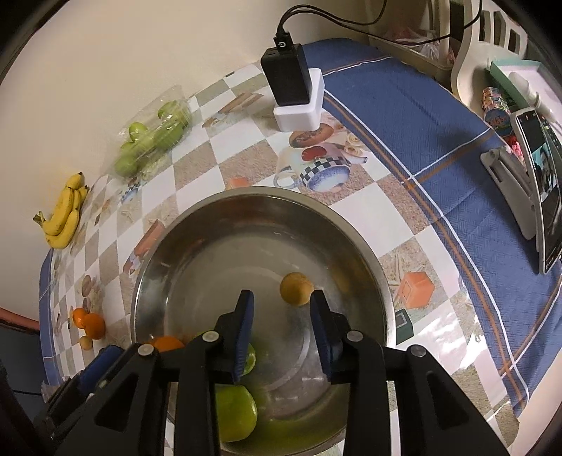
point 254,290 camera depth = 18 cm
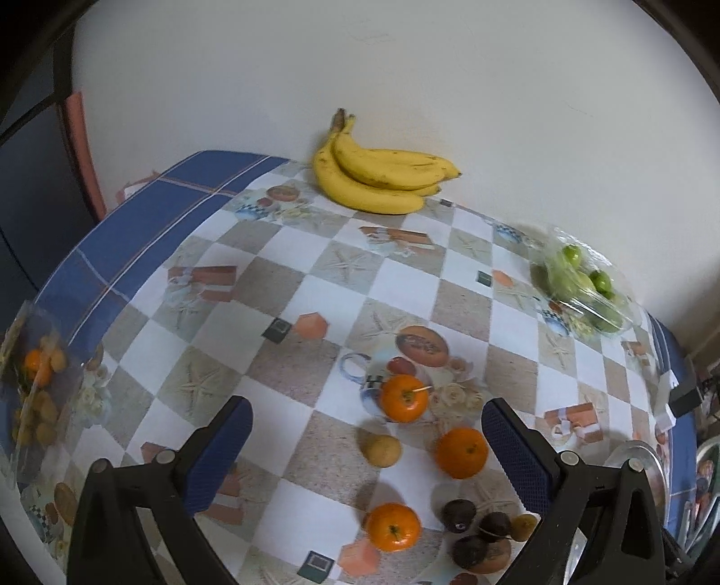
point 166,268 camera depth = 26 cm
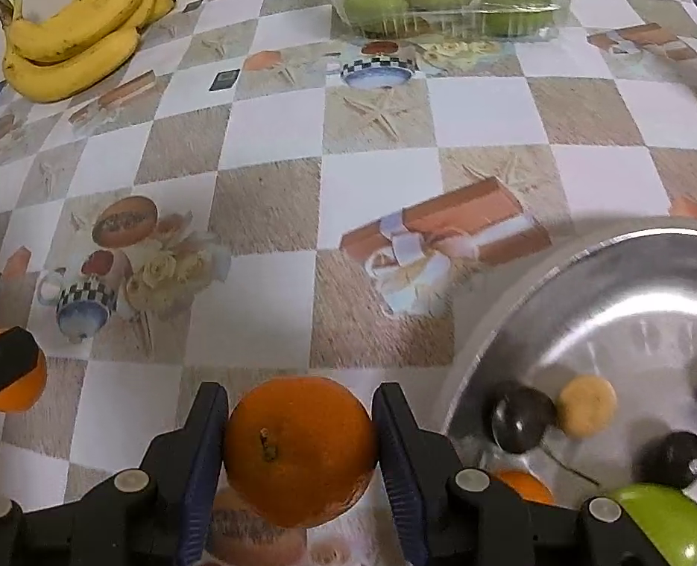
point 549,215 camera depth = 22 cm
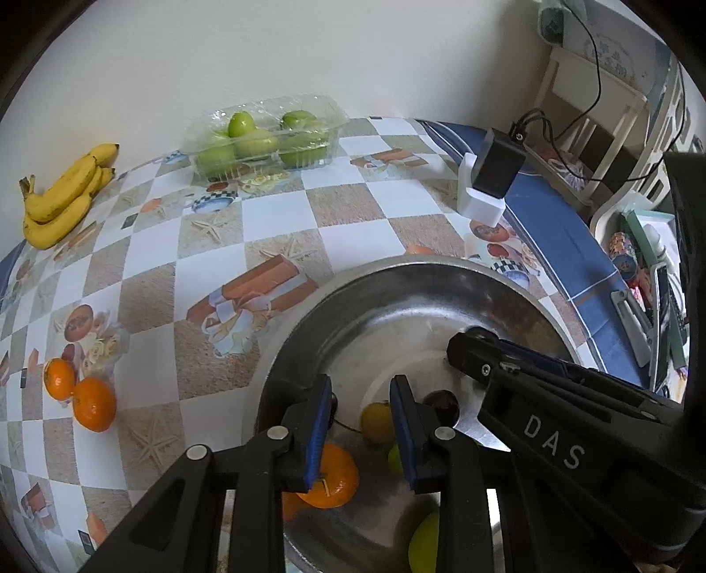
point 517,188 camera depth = 32 cm
